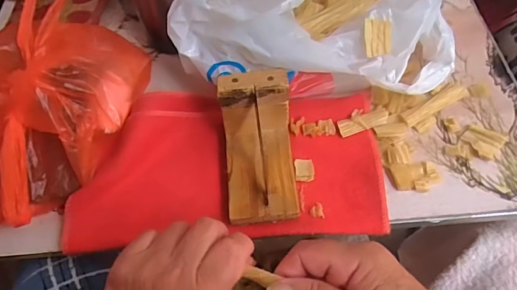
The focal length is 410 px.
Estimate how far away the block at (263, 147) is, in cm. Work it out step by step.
Edge pixels: (251, 71), (265, 221)
Physical span: about 12.9 cm
Span in pixels = sqrt((265 - 251)^2 + (221 - 71)^2) = 151 px
Distance from the camera = focal length * physical span / span in pixels = 410 * 12.9 / 151 = 35.0 cm
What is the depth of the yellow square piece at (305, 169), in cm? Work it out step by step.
Edge pixels: (304, 159), (304, 182)
Physical span: about 2.1 cm
Span in pixels = 182 - 159 = 23 px
Distance from the camera = focal length * physical span / span in pixels = 410 * 2.1 / 23 = 37.4 cm
